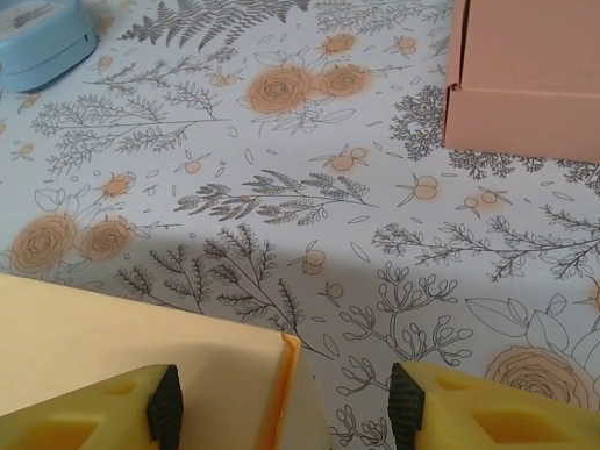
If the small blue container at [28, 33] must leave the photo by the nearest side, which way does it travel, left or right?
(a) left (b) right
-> a
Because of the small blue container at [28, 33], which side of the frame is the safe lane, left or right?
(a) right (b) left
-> a
